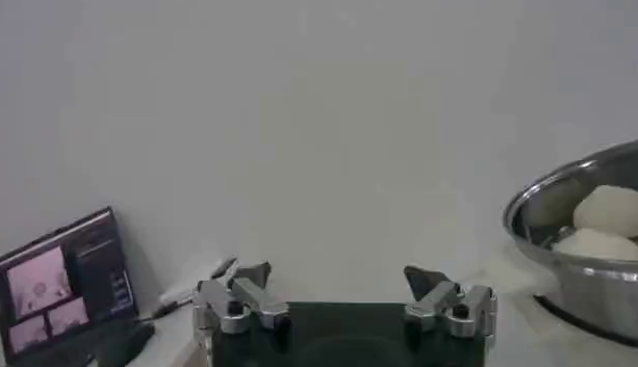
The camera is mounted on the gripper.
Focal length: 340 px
**Question:** How far is the point at (x=402, y=15) located from the point at (x=244, y=183)? (Unit: cm) Number only.
**Answer:** 46.4

**Question:** When you look at this picture and think about how far things are from the camera, which would you say is nearer, the point at (x=244, y=183) or the point at (x=402, y=15)?
**Answer:** point at (x=402, y=15)

**Question:** How far away does the point at (x=245, y=93) sit from the point where this was shot? (Unit: cm) Number only.
**Answer:** 72.8

**Question:** Along the viewing direction, how far away is the point at (x=474, y=123)? (Unit: cm) Number only.
**Answer:** 64.7

**Question:** I'd like to know the distance between the point at (x=224, y=21) and the point at (x=474, y=123). (Unit: cm) Number only.
**Answer:** 53.9

**Question:** Say the depth of the point at (x=224, y=21). (Unit: cm) Number only.
**Answer:** 71.0

